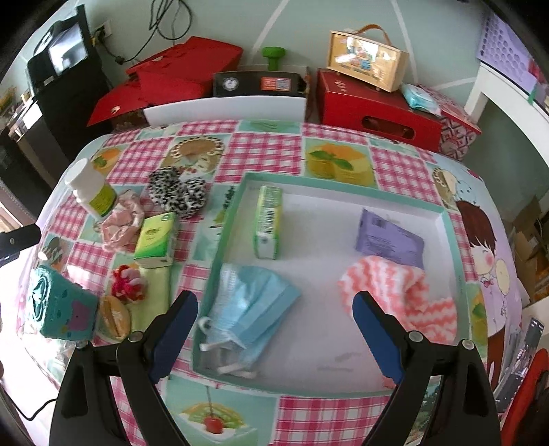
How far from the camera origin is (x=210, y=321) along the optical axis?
0.555 ft

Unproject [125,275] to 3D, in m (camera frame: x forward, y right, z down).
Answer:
(0.187, -0.162, 0.044)

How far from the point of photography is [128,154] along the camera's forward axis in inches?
13.03

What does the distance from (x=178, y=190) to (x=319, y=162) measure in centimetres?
20.6

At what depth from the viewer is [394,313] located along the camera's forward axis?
14.4 centimetres

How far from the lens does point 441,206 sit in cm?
22.6

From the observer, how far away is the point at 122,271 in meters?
0.187

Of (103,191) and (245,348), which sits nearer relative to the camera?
(245,348)

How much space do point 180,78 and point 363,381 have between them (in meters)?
0.588

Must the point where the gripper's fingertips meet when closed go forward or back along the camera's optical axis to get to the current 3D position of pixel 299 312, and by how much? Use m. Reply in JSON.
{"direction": "forward", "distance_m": 0.063}

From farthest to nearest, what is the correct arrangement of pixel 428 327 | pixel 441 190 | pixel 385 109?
pixel 385 109, pixel 441 190, pixel 428 327

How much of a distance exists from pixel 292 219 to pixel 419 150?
1.098ft

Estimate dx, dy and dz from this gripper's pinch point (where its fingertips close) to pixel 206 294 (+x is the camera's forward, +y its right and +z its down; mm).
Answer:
(48, -61, 16)

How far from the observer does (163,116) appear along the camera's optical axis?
0.402m

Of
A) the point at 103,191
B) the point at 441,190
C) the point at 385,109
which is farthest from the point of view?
the point at 385,109

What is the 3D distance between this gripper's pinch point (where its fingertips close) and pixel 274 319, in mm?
51

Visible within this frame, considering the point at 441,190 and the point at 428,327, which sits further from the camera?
the point at 441,190

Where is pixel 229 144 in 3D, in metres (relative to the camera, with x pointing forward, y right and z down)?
(0.322, -0.074, -0.152)

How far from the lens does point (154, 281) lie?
0.666ft

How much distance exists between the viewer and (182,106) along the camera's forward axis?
1.253 ft

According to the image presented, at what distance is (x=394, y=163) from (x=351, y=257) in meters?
0.209

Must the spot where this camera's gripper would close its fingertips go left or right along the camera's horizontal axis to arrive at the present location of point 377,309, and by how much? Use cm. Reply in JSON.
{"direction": "right", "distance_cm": 4.8}

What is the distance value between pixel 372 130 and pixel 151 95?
53.7 cm

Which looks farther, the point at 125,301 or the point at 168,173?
the point at 168,173

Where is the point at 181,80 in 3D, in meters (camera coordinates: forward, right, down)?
(0.333, -0.200, -0.339)

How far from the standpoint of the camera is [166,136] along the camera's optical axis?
1.138ft

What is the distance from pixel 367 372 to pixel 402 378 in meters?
0.147
